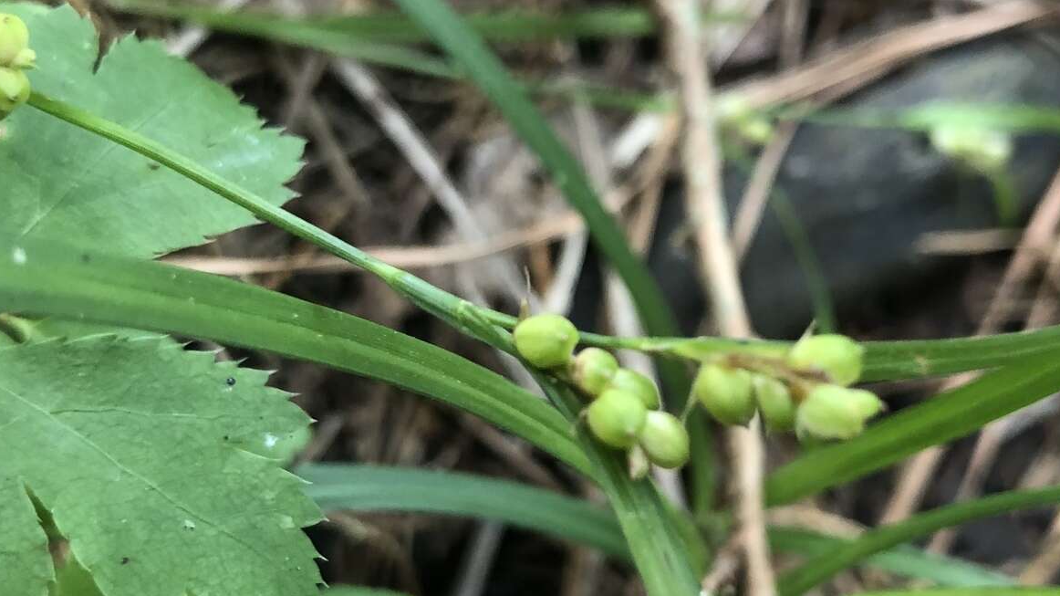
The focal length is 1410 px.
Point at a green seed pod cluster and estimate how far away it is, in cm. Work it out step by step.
Location: (716, 386)
Edge pixels: (6, 49), (857, 431)
Span in the image = sqrt((857 - 6)^2 + (431 - 49)^2) = 933 px
Physical span: about 8.5 cm
Distance from the camera = focal length * physical span / span in the image = 1410 * 8.5 / 933 = 12.8 cm
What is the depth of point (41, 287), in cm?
11.8
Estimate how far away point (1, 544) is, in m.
0.131
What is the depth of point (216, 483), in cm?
13.5
